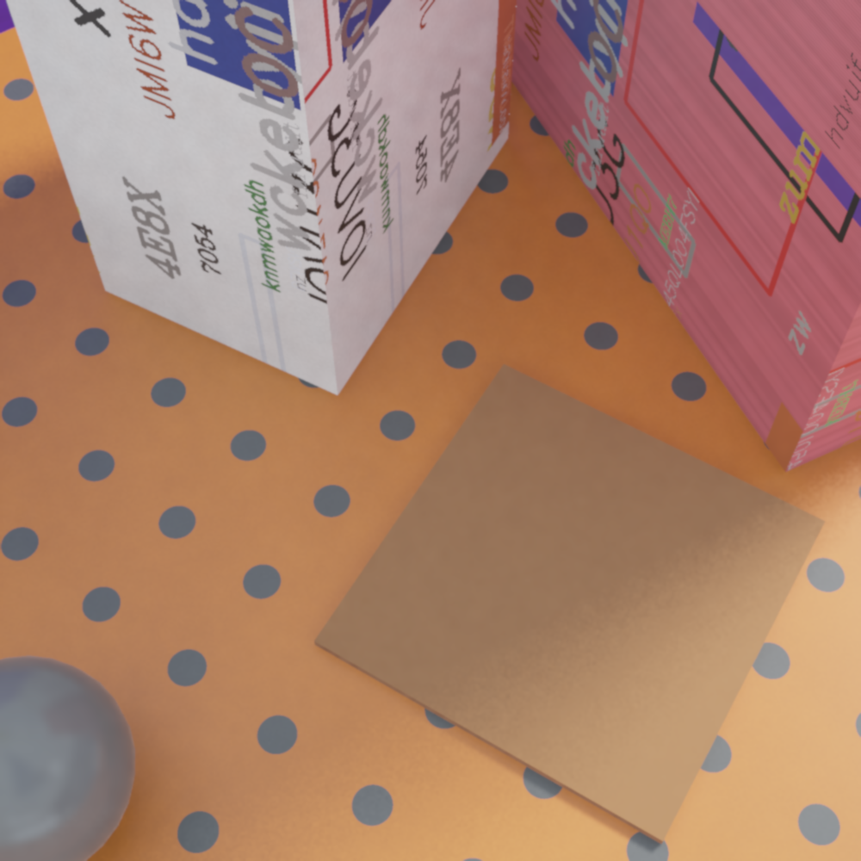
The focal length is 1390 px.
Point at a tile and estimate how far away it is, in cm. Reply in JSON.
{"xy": [576, 597], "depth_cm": 30.6}
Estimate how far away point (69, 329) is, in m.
0.346
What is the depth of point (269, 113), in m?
0.258
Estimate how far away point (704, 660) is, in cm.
29.8
